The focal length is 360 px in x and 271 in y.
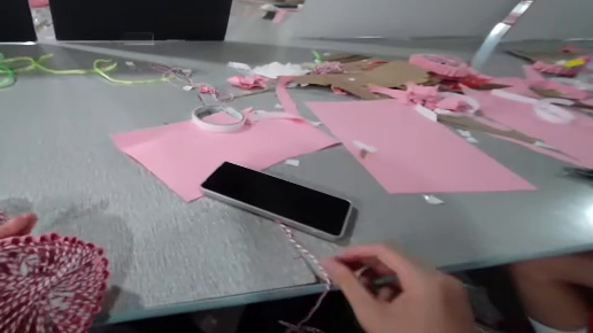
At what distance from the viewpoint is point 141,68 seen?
28.51 inches

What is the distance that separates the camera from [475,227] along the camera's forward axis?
0.520 m

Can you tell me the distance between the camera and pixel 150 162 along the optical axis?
46.0 centimetres

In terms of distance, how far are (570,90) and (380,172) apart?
30.85 inches

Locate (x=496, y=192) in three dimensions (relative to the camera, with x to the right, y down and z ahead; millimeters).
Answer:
(249, 41, 604)

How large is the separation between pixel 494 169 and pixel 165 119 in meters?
0.507

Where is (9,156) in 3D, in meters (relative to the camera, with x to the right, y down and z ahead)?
(-0.380, -0.012, 0.399)

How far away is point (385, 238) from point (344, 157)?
0.581 ft

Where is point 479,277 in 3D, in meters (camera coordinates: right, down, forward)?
(0.556, 0.473, 1.514)

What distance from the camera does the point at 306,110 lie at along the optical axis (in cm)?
69.7

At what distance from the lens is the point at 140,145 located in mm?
485

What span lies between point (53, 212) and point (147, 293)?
0.157 meters

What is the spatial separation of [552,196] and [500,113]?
1.091 feet

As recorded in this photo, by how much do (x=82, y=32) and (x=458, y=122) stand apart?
0.903 metres

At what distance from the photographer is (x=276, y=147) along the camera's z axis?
56.1cm

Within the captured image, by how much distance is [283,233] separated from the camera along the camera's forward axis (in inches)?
16.42

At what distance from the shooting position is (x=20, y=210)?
33.5 centimetres

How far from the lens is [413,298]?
1.025 feet
